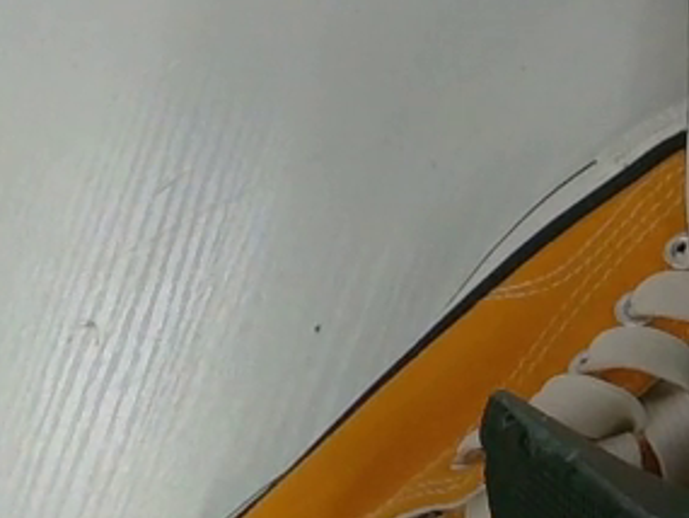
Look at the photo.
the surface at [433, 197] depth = 26.1cm
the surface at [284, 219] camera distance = 26.6cm
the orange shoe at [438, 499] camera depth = 18.6cm
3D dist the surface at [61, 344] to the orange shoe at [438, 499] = 13.6cm
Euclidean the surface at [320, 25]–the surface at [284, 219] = 5.5cm
